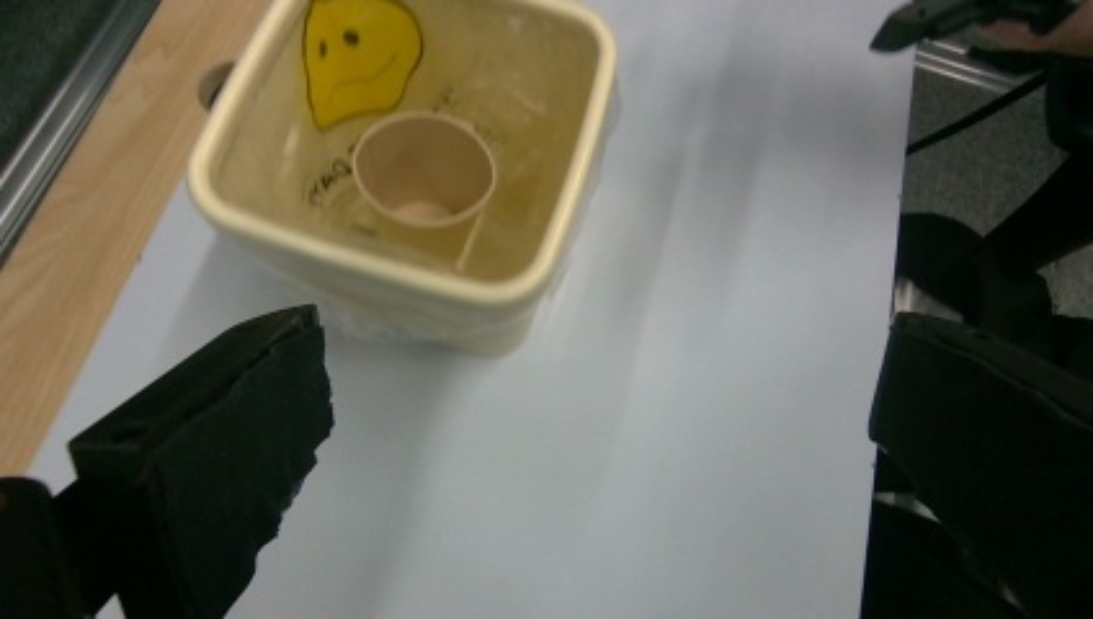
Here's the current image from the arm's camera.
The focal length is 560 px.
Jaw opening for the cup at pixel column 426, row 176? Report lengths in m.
around 0.083 m

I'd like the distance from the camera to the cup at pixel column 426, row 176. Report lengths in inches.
around 14.4 in

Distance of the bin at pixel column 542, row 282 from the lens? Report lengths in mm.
around 228 mm

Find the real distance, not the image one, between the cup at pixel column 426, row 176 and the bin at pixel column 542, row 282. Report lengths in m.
around 0.174 m

